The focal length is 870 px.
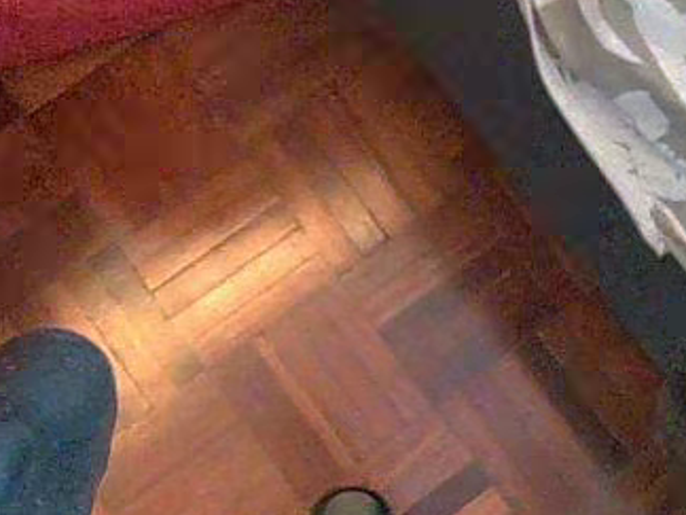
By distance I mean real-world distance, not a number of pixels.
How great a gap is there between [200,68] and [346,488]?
13.57 inches

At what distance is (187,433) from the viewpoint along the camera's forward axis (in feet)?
2.077

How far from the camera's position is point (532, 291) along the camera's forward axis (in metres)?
0.663

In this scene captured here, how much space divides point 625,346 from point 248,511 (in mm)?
315

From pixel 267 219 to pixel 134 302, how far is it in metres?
0.120

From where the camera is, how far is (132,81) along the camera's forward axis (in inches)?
26.82

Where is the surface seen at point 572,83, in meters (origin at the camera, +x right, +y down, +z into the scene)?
(0.120, -0.090, 0.459)

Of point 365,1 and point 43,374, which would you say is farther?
point 365,1

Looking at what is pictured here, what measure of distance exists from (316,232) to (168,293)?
0.123 metres

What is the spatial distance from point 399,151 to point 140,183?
20.2cm

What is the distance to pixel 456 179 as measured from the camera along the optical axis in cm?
67.5

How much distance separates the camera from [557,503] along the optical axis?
24.98 inches

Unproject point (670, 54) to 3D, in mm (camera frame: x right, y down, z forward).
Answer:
(146, -90, 392)

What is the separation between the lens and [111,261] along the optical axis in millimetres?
655

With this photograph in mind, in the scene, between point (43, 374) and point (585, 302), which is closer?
point (43, 374)

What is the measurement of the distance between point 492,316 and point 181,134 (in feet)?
0.917

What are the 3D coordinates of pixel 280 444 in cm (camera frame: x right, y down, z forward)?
(-4.8, 14.1, 63.5)

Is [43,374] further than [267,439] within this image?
No

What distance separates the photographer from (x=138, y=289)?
25.66 inches

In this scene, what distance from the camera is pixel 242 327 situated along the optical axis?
649 mm

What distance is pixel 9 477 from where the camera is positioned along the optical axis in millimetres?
67
